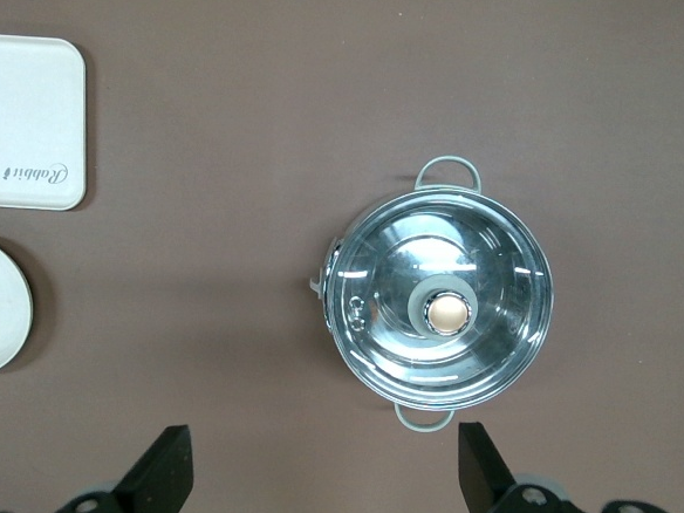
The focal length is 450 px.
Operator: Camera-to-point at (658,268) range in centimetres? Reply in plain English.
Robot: 59.5 cm.
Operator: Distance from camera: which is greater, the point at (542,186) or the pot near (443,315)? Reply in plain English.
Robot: The point at (542,186) is deeper.
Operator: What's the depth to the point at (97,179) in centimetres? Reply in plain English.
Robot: I'd say 62.1 cm.
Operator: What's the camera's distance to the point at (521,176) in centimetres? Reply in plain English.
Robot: Close to 59.3 cm.
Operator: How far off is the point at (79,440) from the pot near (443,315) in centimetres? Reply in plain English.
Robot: About 57.0 cm, straight-line.
